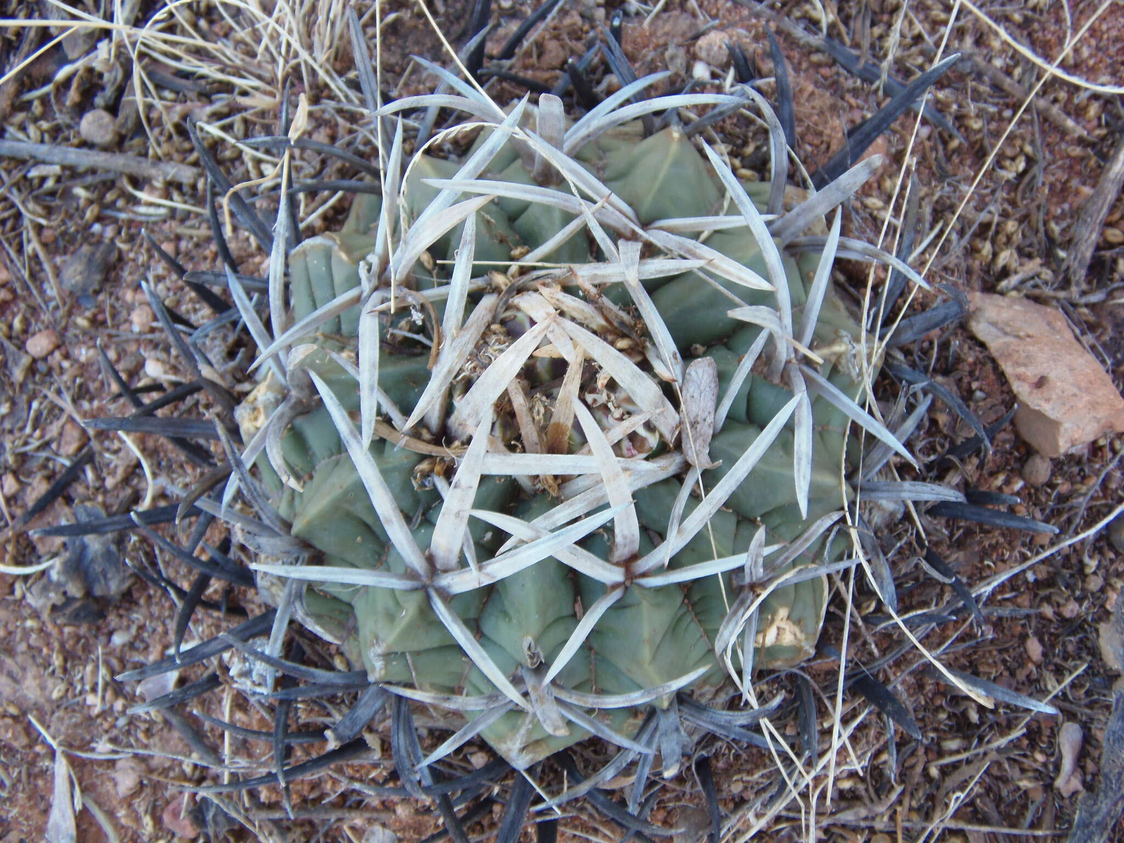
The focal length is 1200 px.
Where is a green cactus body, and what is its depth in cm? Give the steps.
Pixel: (554, 582)
Edges: (496, 748), (635, 128)
Size in the image = √((635 − 496)² + (748 − 128)²) = 635 px
Real size ≈ 10.0 cm
Distance = focal length × real size / size in the image = 1200 × 10.0 / 635 = 18.9 cm
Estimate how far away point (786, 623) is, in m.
0.193
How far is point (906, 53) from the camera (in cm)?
25.5
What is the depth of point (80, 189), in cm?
27.3
